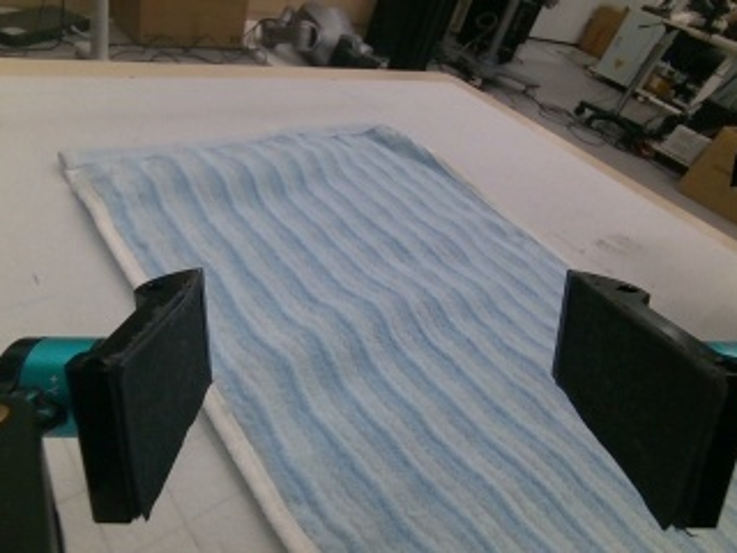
How far is it from the towel located at (365,312) over to the surface at (312,266)?
=> It comes to 3.8 centimetres.
For this image, is the towel located at (365,312) less than 10 centimetres away from the camera?
=> no
Depth to the surface at (33,445), please.
=> Approximately 5.4 centimetres.
Please report how much more distance separates the camera from the surface at (312,266) than from the surface at (127,381).
=> The surface at (312,266) is farther by 19.2 centimetres.
Compute the depth of the surface at (192,206) in camera coordinates.
=> About 26.2 centimetres from the camera.
